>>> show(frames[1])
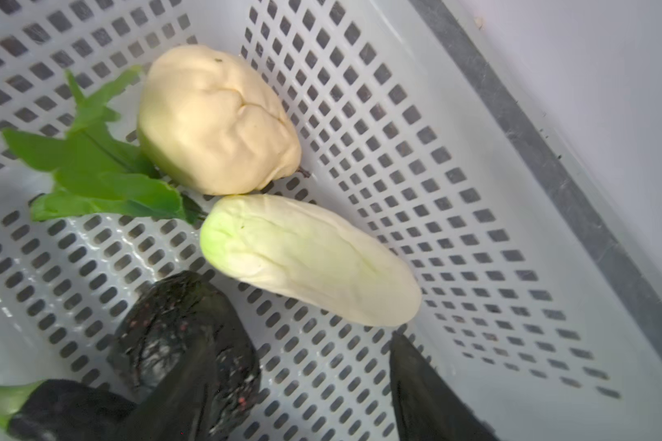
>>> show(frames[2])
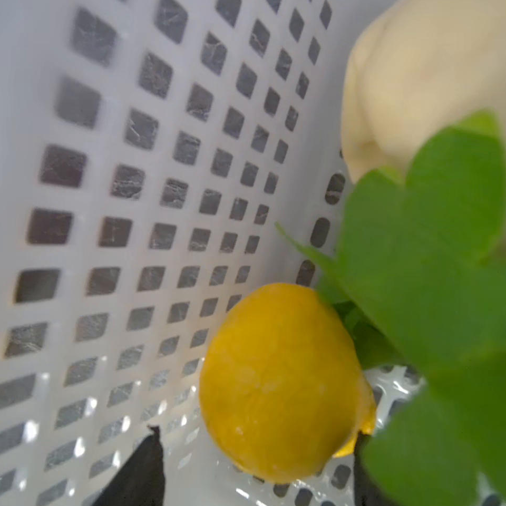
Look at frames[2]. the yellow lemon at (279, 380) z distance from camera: 8.8 centimetres
